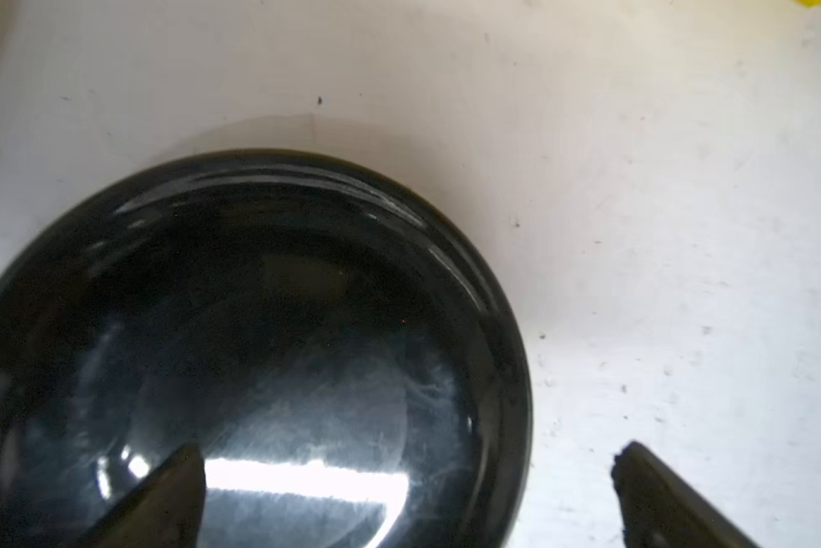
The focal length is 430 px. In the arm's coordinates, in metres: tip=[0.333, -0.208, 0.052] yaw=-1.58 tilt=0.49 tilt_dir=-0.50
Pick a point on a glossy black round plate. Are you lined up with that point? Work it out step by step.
Glossy black round plate: at (225, 351)
Spot straight below the gripper: (373, 393)
Gap right in the image ≈ -0.043 m
Gap up in the image ≈ 0.015 m
Image right, in the arm's axes = (cos(yaw), sin(yaw)) = (cos(-1.58), sin(-1.58)) = (-0.009, -1.000)
Image up, in the arm's axes = (-sin(yaw), cos(yaw)) = (1.000, -0.009)
Move = gap right × image right + gap up × image up = -0.043 × (-0.009, -1.000) + 0.015 × (1.000, -0.009) = (0.015, 0.043) m
New position = tip + move = (0.333, -0.208) + (0.015, 0.043) = (0.348, -0.165) m
Distance to move = √(0.015² + 0.043²) = 0.046 m
Lined up (within 0.02 m)? 0.046 ≥ 0.02, so no
